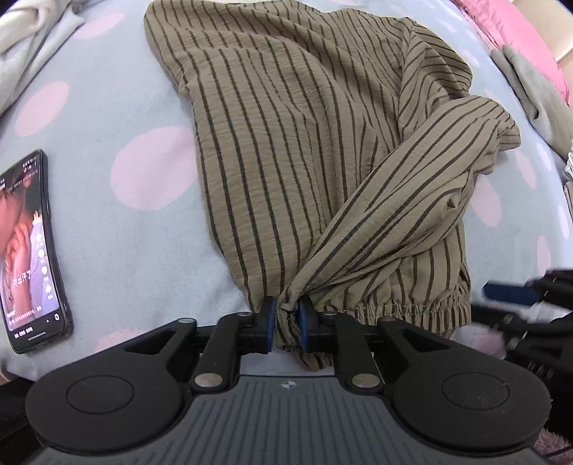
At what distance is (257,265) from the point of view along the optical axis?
154 millimetres

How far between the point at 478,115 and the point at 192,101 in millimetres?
247

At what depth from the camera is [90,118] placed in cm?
16.4

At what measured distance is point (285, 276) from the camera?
15.4cm

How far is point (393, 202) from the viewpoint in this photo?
142 mm

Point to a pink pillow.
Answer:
[519,32]

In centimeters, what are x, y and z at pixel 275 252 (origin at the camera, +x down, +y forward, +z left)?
(0.6, 15.4, 0.8)

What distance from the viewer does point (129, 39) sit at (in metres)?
0.19

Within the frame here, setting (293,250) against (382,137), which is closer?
(293,250)

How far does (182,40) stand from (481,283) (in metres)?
0.37

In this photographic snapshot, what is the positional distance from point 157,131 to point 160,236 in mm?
86

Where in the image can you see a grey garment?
[530, 88]

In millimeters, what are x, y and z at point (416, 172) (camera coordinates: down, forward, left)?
(-43, 152, -80)

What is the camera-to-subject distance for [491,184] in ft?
0.85

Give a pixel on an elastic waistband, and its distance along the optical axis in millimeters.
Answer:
[412, 310], 160 millimeters

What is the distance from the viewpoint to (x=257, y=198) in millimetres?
154

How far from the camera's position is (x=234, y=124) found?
15.5cm

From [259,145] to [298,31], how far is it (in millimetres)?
152

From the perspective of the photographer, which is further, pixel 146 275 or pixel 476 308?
pixel 476 308

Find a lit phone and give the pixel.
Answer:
[29,250]

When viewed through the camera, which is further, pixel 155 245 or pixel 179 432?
pixel 155 245
